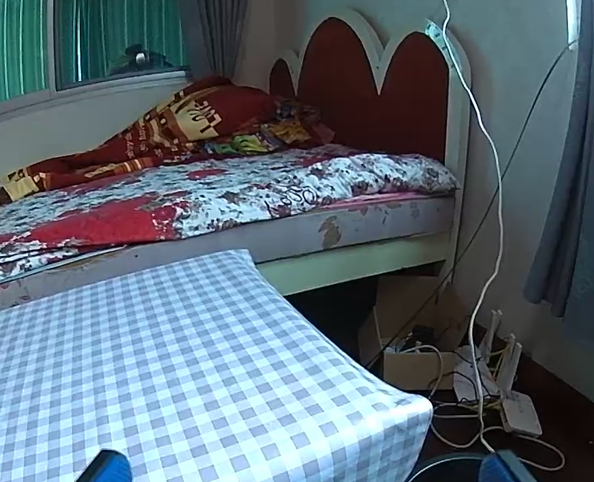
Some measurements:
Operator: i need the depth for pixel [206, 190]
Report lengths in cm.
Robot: 94.7 centimeters
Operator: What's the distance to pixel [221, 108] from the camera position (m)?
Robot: 1.635 meters
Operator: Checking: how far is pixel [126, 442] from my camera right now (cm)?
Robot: 33.8 centimeters
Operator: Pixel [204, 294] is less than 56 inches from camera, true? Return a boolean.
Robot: true
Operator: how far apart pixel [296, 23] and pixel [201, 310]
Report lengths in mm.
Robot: 1877 millimeters
